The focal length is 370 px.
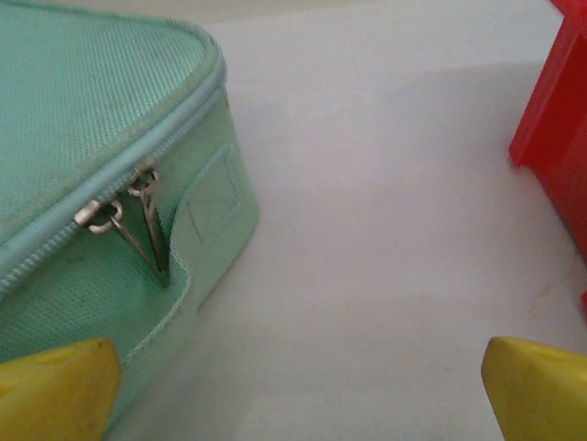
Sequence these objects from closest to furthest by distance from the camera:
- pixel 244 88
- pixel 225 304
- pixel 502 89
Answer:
pixel 225 304
pixel 502 89
pixel 244 88

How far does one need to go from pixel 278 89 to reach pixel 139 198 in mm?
197

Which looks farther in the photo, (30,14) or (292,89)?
(292,89)

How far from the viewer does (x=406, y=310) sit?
6.06 inches

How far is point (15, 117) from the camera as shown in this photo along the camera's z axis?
0.12 metres

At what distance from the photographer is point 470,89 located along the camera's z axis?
24.9 cm

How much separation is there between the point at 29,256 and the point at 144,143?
0.04m

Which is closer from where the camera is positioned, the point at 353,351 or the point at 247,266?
the point at 353,351

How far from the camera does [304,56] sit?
30.9 cm

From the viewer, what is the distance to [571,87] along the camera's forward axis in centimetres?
15.1

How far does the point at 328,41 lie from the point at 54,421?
32.7 cm

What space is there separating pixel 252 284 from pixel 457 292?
90mm

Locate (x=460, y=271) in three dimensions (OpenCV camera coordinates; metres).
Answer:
(0.074, 0.023, 0.162)

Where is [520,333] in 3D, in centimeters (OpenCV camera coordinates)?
(8.9, 4.4, 14.2)

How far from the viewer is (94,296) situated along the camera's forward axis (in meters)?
0.10

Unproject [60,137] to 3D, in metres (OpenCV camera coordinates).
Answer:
(-0.071, -0.025, 0.110)

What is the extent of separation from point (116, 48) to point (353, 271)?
0.14 m

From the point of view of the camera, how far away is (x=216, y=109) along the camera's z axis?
13.9 centimetres

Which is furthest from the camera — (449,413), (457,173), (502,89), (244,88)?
(244,88)

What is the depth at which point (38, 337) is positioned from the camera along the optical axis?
0.305 feet

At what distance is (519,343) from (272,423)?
9.0 centimetres

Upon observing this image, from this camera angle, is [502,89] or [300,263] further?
[502,89]

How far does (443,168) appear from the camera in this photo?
0.20m
